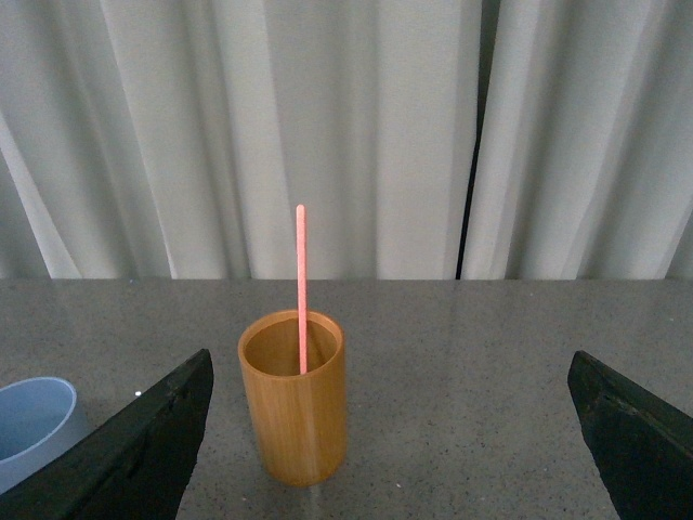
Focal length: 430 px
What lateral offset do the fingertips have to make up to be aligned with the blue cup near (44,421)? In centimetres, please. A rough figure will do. left: 25 cm
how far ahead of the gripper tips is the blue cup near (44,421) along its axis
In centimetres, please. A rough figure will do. 16 cm
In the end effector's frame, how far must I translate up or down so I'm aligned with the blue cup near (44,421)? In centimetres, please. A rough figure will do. down: 21 cm
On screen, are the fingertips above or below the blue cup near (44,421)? above
